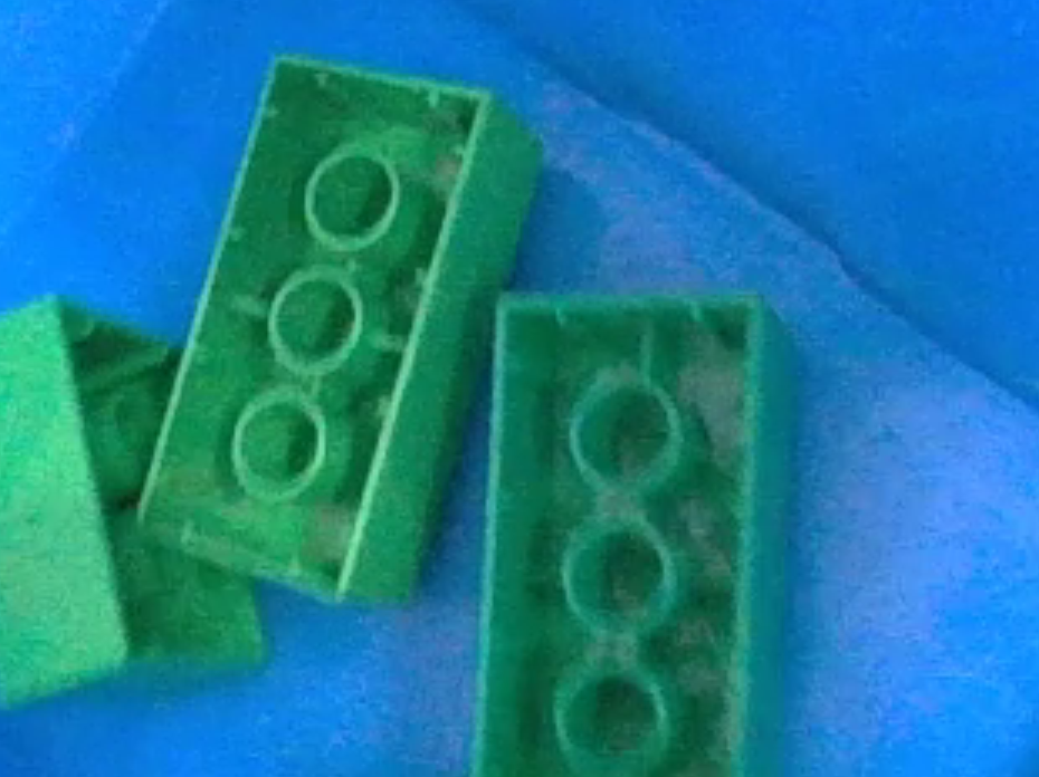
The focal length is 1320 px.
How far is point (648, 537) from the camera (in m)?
0.148
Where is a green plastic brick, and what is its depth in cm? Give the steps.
Position in the image: (621, 577)
Edges: (483, 577), (781, 590)
Apparent size = sqrt((781 - 483)**2 + (590 - 577)**2) = 298 px
True size ~ 3.4 cm
Depth = focal length * true size / apparent size = 1320 * 3.4 / 298 = 15.1 cm
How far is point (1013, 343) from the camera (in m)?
0.133
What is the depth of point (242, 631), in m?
0.176
